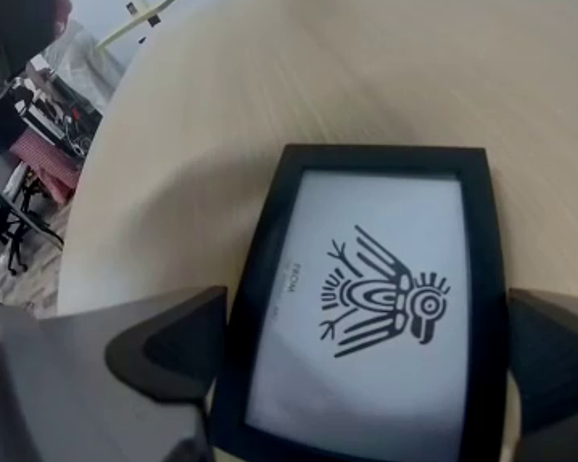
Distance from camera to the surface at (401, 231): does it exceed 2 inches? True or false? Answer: True
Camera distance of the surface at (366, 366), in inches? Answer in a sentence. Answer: From the look of it, the surface at (366, 366) is 2.9 inches from the camera.
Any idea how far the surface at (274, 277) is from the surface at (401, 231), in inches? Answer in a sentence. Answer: The distance separating the surface at (274, 277) and the surface at (401, 231) is roughly 2.1 inches.
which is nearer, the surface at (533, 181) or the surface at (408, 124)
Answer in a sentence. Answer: Of the surface at (533, 181) and the surface at (408, 124), the camera is closer to the surface at (533, 181).
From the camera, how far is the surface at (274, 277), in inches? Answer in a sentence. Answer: The surface at (274, 277) lies at roughly 3.9 inches from the camera.
